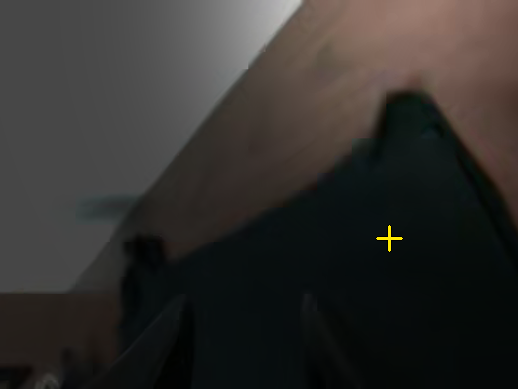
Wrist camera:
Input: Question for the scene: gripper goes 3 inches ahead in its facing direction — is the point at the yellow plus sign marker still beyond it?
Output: Yep.
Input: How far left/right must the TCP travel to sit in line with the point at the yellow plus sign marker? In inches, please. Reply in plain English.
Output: Estimate: 3.3 inches to the right.
